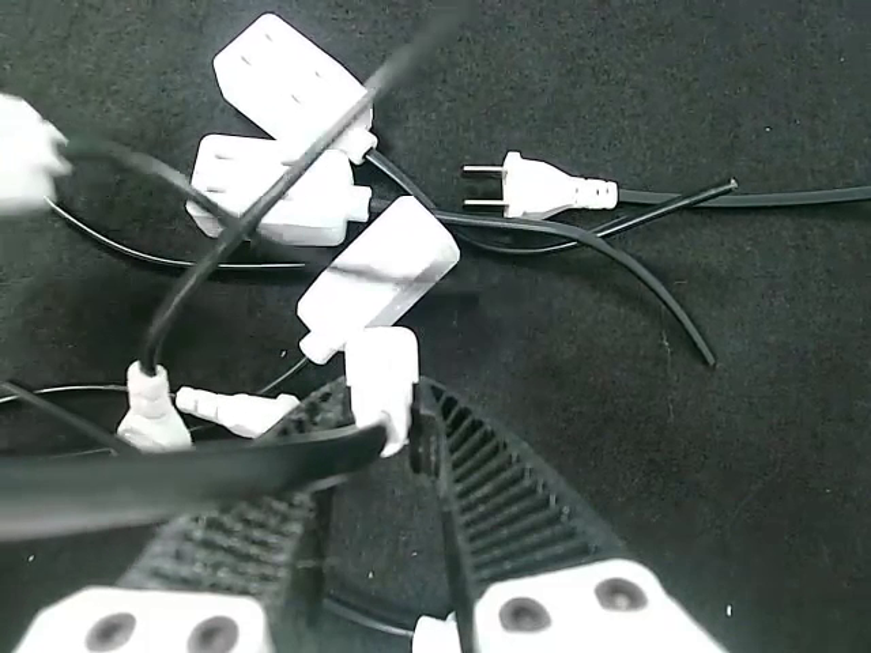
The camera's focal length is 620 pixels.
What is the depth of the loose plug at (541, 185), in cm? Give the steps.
True size ≈ 1.9 cm
Edge pixels: (539, 219), (543, 162)
Size in pixels = sqrt((543 - 539)^2 + (219 - 162)^2) = 57 px
Distance = focal length * true size / size in pixels = 620 * 1.9 / 57 = 20.7 cm
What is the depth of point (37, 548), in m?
0.186
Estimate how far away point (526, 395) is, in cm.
19.5
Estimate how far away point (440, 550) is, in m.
0.183
